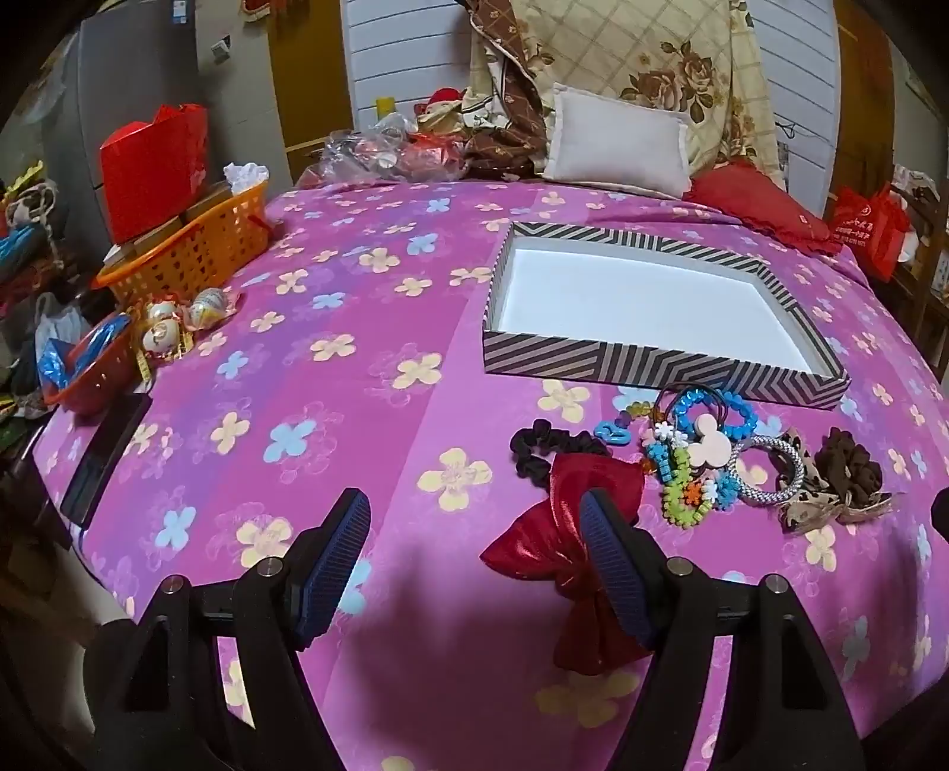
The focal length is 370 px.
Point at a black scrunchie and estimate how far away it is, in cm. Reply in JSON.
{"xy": [541, 437], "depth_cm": 21.0}
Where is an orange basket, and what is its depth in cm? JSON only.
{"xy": [212, 247], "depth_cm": 39.7}
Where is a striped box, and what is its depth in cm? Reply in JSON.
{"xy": [509, 354], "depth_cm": 24.2}
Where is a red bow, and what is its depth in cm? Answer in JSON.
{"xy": [541, 547], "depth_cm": 15.4}
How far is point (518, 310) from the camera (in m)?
0.312
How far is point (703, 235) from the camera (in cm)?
47.5
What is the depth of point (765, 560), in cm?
14.4
